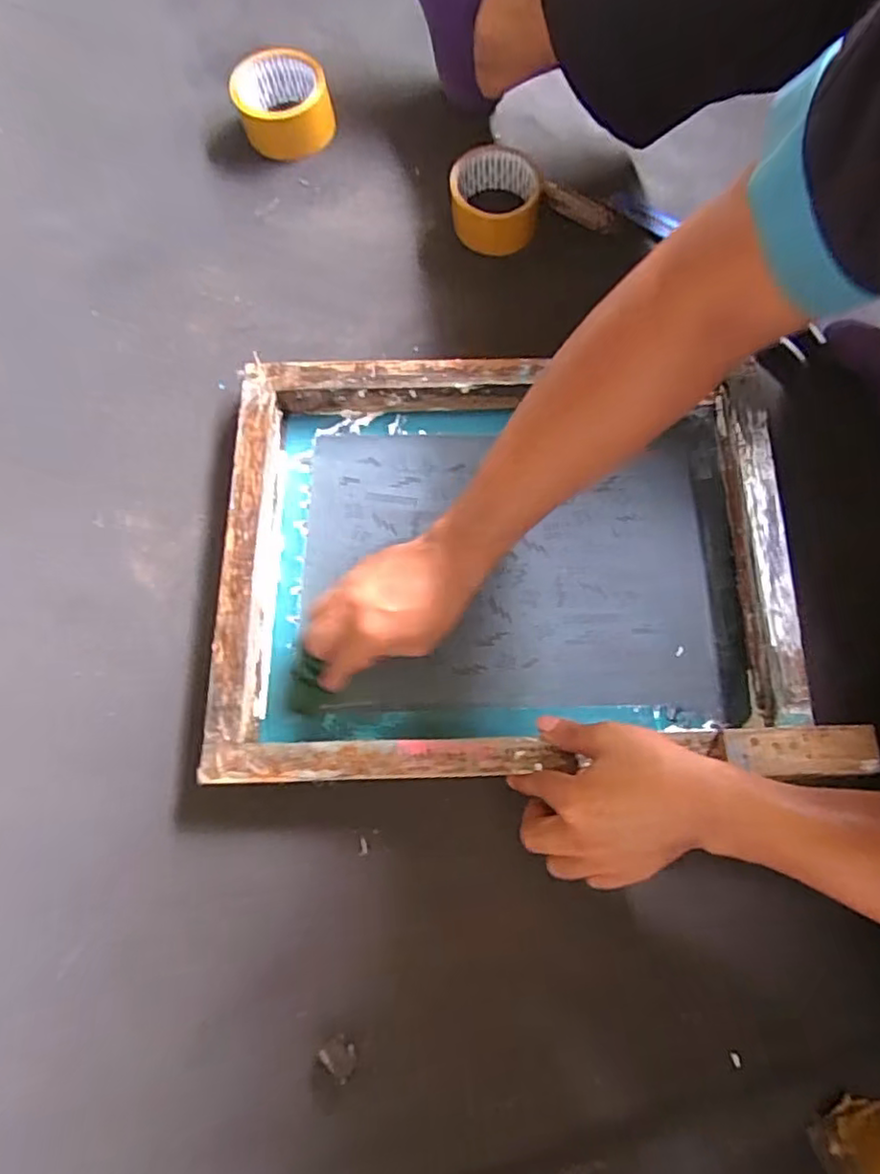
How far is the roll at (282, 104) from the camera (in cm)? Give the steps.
Endpoints: (282, 47), (282, 162)
Real span ≈ 12.1 cm
Apparent span = 162 - 47 = 115 px
Focal length ≈ 630 px
Distance from the camera = focal length × real span / apparent span = 630 × 12.1 / 115 = 66.3 cm
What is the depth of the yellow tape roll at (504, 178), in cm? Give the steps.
Endpoints: (494, 143), (494, 257)
Real span ≈ 11.3 cm
Apparent span = 257 - 143 = 114 px
Distance from the camera = focal length × real span / apparent span = 630 × 11.3 / 114 = 62.4 cm
